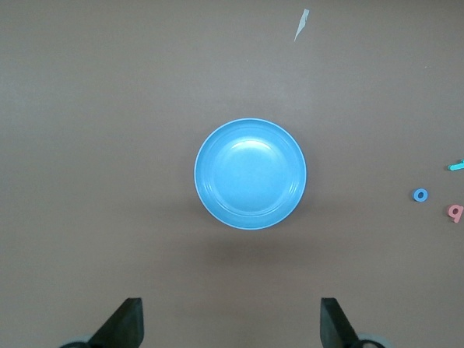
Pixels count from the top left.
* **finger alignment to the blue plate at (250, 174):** 0.7 cm to the right, then 5.6 cm up.
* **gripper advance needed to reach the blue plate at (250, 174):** 39.1 cm.
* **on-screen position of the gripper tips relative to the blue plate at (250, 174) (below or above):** Below.
